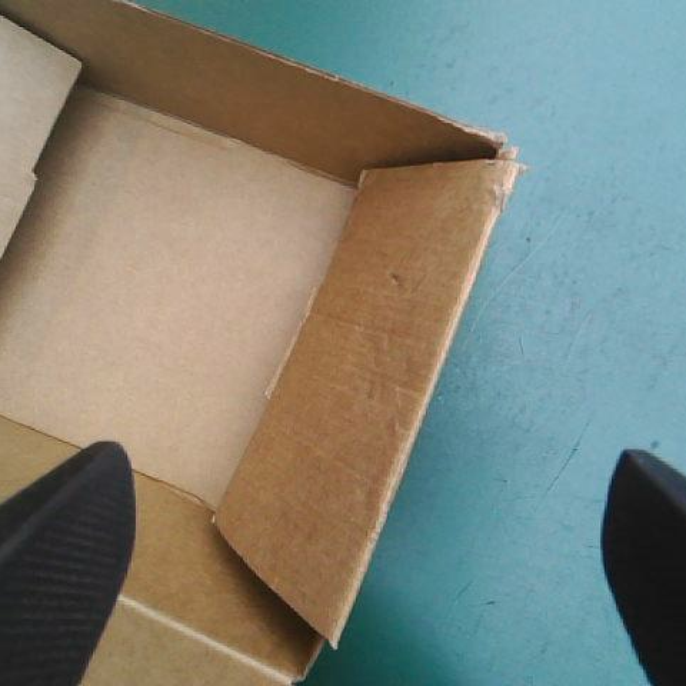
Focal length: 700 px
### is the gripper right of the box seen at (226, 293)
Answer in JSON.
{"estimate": true}

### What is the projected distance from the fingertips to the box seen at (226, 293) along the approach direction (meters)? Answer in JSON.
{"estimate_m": 0.240}

